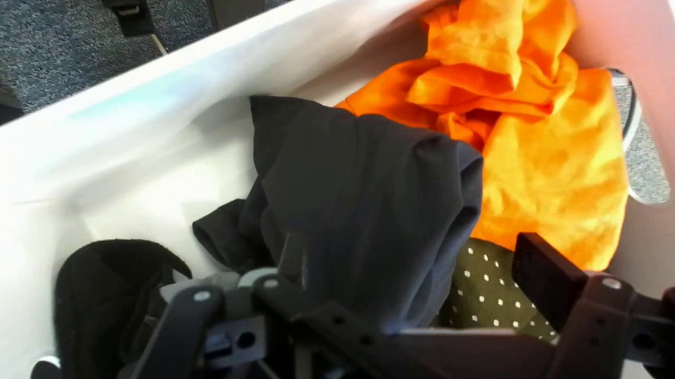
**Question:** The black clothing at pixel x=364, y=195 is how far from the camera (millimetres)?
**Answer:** 201 millimetres.

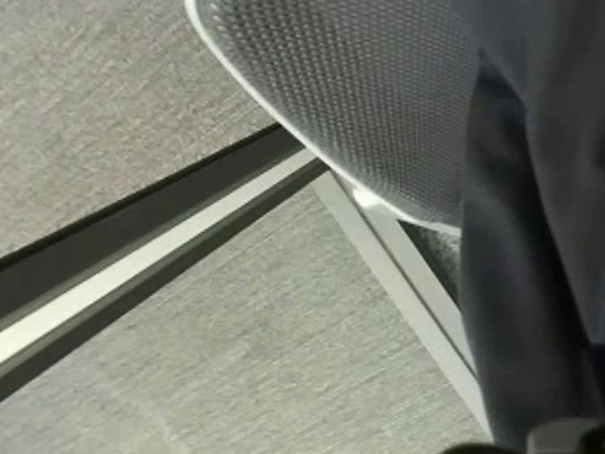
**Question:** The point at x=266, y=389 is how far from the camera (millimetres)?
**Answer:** 1773 millimetres.

